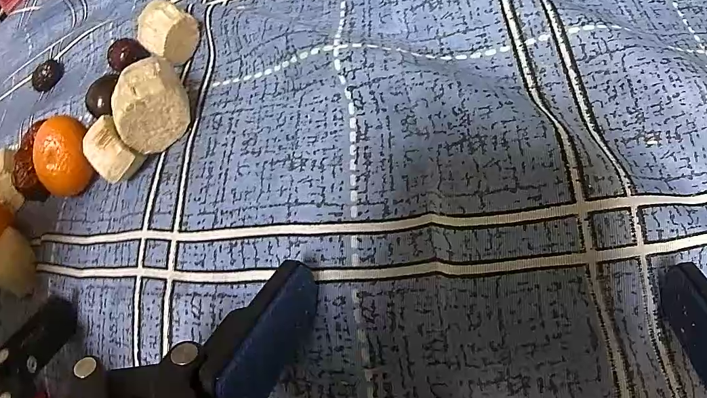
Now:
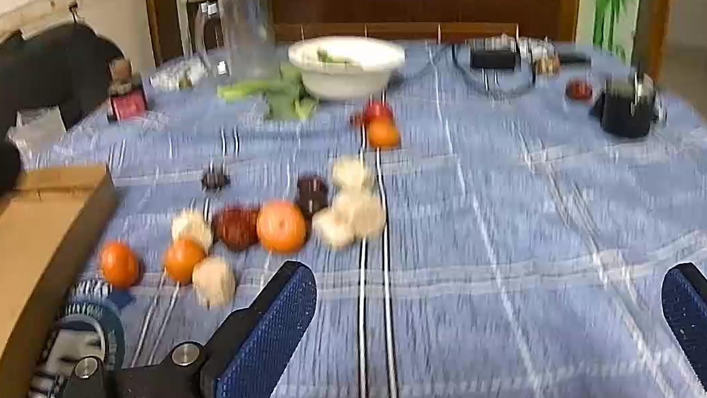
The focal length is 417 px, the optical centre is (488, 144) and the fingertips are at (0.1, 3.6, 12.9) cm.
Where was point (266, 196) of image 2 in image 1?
[82, 90]
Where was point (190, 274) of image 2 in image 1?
out of view
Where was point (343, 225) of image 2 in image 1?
[110, 143]
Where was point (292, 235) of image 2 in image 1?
[70, 169]
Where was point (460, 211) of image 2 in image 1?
[316, 79]
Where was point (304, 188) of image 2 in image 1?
[113, 65]
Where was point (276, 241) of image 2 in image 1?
[52, 182]
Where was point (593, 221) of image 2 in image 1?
[586, 101]
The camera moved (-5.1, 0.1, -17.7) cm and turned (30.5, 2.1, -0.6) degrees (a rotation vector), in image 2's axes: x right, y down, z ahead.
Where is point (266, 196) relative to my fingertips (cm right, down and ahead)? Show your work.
Same point in image 1: (82, 90)
Lens distortion: too large to triangulate
Estimated depth ≈ 31.8 cm
Right of the camera ≈ -18.9 cm
Down from the camera ≈ 4.5 cm
From the fingertips = (right, down, depth) - fingertips = (-18.9, 4.5, 31.8) - (0.1, 3.6, 12.9) = (-19.0, 0.9, 18.9) cm
Between the fingers? no
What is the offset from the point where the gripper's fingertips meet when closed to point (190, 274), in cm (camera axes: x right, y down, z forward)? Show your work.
Same point in image 1: out of view, so can't triangulate
Estimated depth ≈ 21.0 cm
Right of the camera ≈ -19.3 cm
Down from the camera ≈ 8.5 cm
From the fingertips = (right, down, depth) - fingertips = (-19.3, 8.5, 21.0) - (0.1, 3.6, 12.9) = (-19.4, 4.9, 8.1) cm
Between the fingers? no
